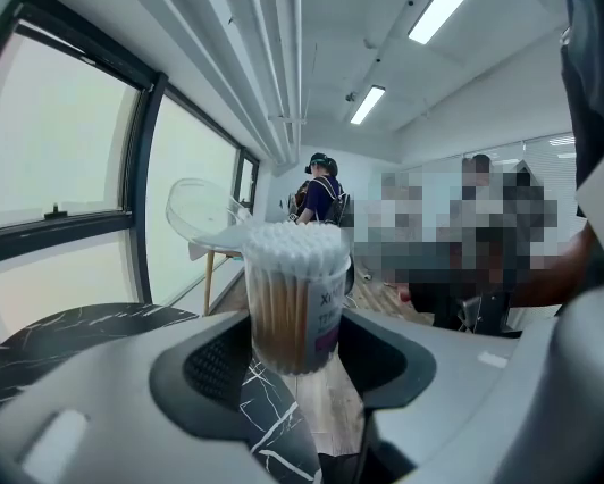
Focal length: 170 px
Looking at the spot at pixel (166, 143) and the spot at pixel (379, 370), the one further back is the spot at pixel (166, 143).
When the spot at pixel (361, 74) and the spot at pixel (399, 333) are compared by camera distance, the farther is the spot at pixel (361, 74).
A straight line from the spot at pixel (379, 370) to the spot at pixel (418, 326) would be 3.0 cm long.
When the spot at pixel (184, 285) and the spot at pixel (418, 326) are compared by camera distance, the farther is the spot at pixel (184, 285).
